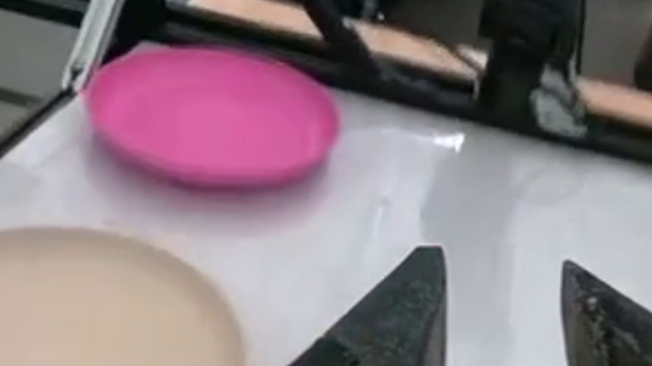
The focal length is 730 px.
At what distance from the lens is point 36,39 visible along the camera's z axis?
2378 mm

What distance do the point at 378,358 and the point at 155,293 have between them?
365 millimetres

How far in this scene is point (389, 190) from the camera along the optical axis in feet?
1.845

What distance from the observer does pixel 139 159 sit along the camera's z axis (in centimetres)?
51.4

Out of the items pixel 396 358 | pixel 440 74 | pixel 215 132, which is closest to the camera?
pixel 396 358

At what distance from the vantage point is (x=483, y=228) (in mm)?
540

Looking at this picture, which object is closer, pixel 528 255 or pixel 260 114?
pixel 528 255

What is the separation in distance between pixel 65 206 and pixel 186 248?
83 millimetres

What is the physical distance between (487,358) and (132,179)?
27.0 centimetres

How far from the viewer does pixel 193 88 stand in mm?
615

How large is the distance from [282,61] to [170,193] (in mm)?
217

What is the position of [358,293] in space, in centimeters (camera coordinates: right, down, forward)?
(2.2, 7.0, 46.7)

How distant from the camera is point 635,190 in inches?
24.33

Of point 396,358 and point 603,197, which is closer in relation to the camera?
point 396,358

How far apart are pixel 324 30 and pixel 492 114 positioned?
17.5cm

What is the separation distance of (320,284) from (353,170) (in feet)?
0.434

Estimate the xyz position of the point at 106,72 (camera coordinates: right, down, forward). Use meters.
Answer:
(-0.167, -0.086, 0.582)

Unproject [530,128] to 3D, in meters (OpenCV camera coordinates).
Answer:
(0.193, -0.051, 0.663)

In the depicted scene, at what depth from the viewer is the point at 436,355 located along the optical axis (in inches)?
3.28

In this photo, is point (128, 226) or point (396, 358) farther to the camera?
point (128, 226)

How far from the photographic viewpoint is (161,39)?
69.5 cm

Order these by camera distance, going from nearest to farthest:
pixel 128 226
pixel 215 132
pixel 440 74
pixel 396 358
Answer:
pixel 396 358, pixel 128 226, pixel 215 132, pixel 440 74

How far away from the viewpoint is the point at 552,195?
59.1 centimetres
